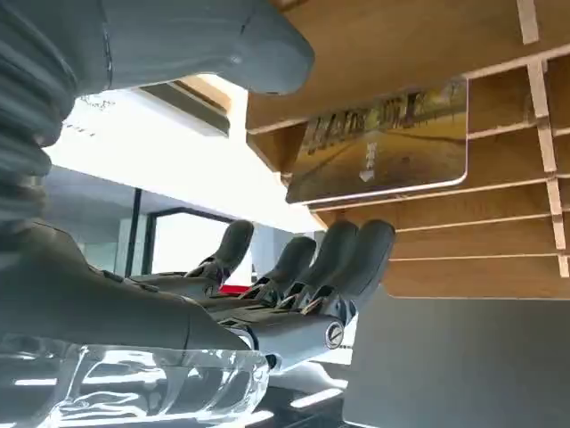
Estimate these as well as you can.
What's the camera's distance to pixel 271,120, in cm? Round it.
15 cm from the camera.
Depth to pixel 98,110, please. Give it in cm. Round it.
25 cm from the camera.
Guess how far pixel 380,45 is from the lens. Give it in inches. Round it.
The camera is 5 in from pixel 380,45.
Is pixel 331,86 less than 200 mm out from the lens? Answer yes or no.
Yes.
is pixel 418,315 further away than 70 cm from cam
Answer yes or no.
No.
